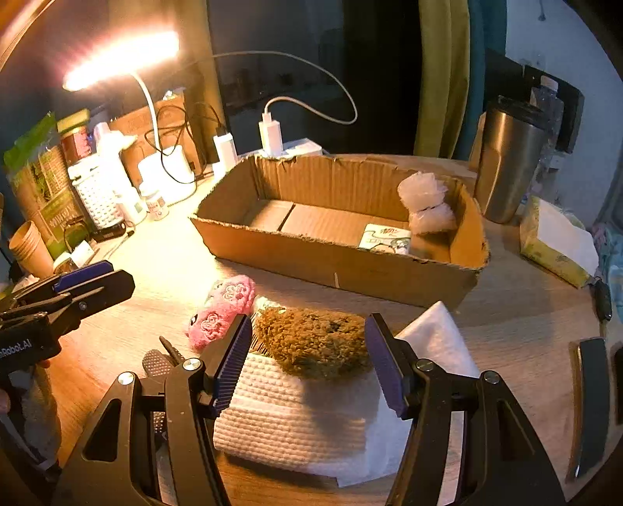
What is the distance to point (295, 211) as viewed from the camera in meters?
0.296

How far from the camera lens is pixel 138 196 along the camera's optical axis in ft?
1.028

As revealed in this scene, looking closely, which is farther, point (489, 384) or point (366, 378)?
point (366, 378)

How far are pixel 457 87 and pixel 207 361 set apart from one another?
3.235ft

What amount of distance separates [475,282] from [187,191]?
41.7 centimetres

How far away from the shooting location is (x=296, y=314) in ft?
0.433

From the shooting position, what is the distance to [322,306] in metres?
0.208

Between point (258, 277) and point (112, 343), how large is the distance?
0.187m

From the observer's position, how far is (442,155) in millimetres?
785

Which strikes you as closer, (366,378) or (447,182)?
(366,378)

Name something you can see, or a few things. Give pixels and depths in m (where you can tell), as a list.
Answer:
- steel tumbler [508, 160]
- white folded towel [295, 421]: 0.114 m
- small packet [385, 238]: 0.216 m
- cardboard box [463, 281]: 0.146 m
- lit desk lamp [120, 59]
- pink plush toy [223, 310]: 0.175 m

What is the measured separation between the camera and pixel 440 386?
2.43 inches

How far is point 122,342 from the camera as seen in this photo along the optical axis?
0.182 m

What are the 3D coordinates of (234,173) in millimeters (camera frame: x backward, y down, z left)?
(-266, -95, 91)

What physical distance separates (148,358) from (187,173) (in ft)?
1.094

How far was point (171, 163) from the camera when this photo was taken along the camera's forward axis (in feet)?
1.126

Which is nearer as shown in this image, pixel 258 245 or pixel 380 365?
pixel 380 365

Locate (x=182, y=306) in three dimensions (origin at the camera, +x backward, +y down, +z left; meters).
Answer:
(-0.215, 0.055, 0.131)
